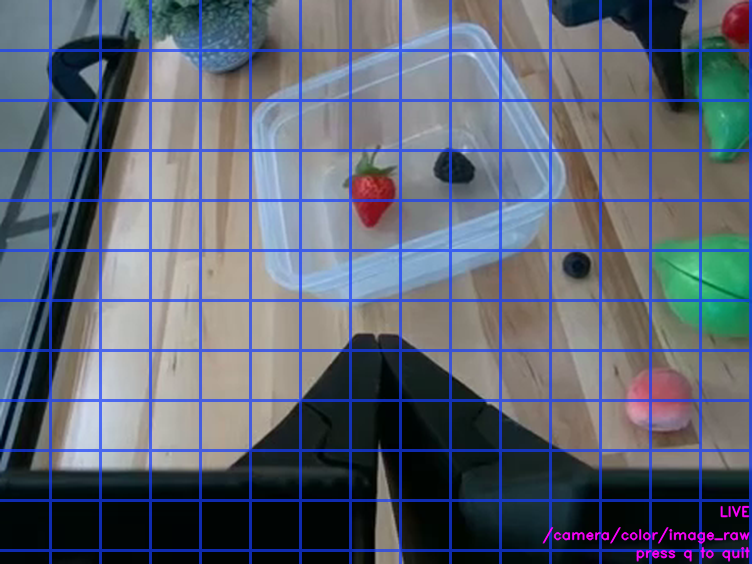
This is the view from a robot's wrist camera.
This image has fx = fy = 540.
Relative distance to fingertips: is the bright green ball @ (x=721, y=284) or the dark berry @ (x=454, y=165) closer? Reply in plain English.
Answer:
The answer is the bright green ball.
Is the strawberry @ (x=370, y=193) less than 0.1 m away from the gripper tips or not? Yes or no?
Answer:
no
